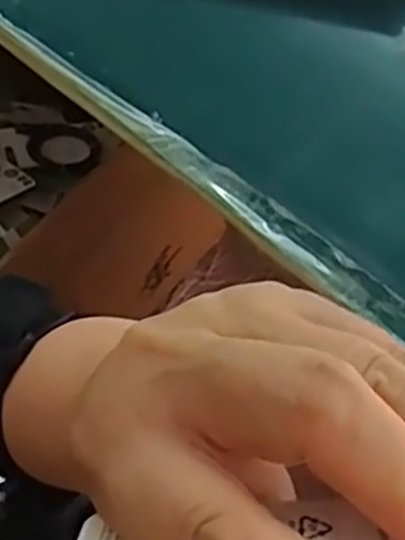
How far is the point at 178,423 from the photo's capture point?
157mm

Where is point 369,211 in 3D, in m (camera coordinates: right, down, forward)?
(0.094, -0.033, 0.431)

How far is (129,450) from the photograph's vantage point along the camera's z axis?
0.514 feet

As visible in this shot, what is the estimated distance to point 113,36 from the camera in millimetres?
493

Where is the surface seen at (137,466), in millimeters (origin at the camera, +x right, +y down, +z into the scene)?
(-13, 39, 154)

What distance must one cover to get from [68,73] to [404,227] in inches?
8.42

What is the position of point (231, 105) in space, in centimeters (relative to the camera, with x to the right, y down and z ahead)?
(1.8, -9.8, 47.2)

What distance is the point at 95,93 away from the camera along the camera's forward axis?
466 millimetres

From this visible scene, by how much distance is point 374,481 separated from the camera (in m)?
0.139

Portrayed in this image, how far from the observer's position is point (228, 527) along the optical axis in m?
0.135

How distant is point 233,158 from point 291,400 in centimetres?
32.2

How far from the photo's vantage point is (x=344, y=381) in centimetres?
14.1

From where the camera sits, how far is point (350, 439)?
0.449 ft

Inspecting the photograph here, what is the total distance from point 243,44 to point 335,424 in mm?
389

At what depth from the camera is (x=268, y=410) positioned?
0.142 metres
